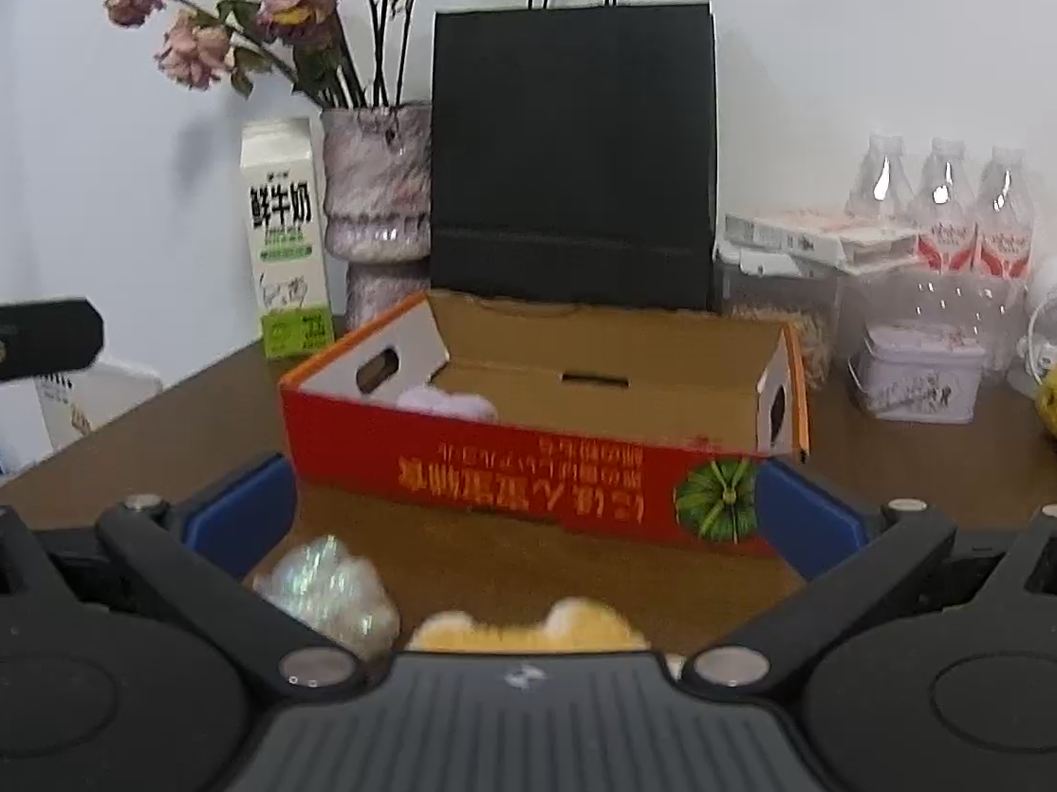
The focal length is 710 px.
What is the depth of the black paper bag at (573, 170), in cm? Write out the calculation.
Physical span: about 25.1 cm
Edge pixels: (572, 301), (575, 8)
Span in pixels = sqrt((575 - 572)^2 + (301 - 8)^2) = 293 px
Depth = focal length * physical span / span in pixels = 710 * 25.1 / 293 = 60.8 cm
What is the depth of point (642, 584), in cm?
35.5
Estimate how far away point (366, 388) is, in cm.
52.6
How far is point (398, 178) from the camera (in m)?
0.640
